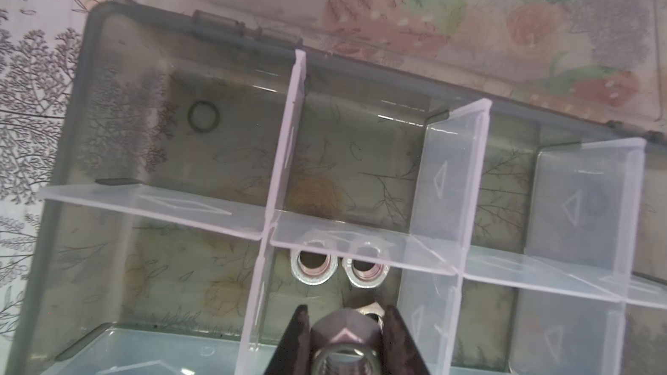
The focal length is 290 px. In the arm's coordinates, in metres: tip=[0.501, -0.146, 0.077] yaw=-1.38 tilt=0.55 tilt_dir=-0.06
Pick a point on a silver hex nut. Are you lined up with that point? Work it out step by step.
Silver hex nut: at (345, 349)
Going straight down, the gripper lands at: (345, 322)
Gap right in the picture ≈ -0.001 m
Gap up in the picture ≈ -0.002 m
Picture right, in the arm's axes = (cos(yaw), sin(yaw)) = (cos(-1.38), sin(-1.38)) = (0.190, -0.982)
Picture up, in the arm's axes = (-sin(yaw), cos(yaw)) = (0.982, 0.190)
Move = gap right × picture right + gap up × picture up = -0.001 × (0.190, -0.982) + (-0.002) × (0.982, 0.190) = (-0.002, 0.001) m
Target = tip + move = (0.501, -0.146) + (-0.002, 0.001) = (0.499, -0.145) m
Distance to move = √((-0.002)² + 0.001²) = 0.002 m
Lined up (within 0.02 m)? 0.002 < 0.02, so yes
